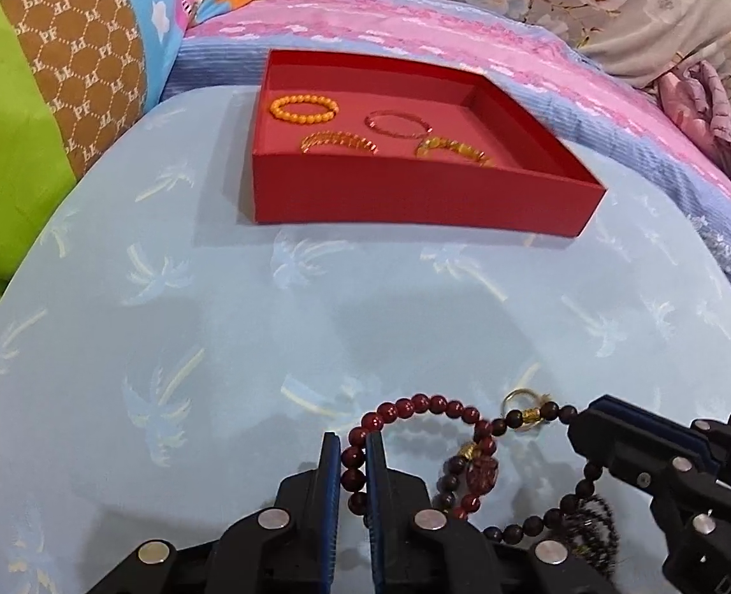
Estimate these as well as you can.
How far is the spot at (381, 340) from where the picture was taken?
Answer: 18.5 cm
Looking at this photo, what's the depth of the spot at (220, 494)?
Answer: 12.7 cm
In this picture, how far from the camera is the spot at (289, 419)?
Answer: 15.2 cm
Quick one: depth of the spot at (271, 469)?
Answer: 13.8 cm
Depth reading at the spot at (351, 159)?
Answer: 20.1 cm
